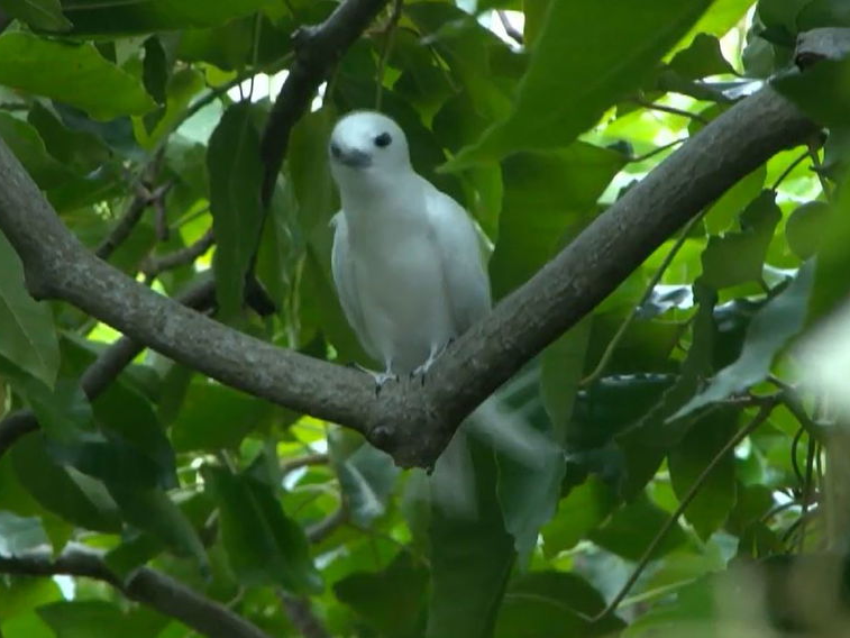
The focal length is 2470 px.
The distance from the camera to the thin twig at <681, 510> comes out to 1.68 m.
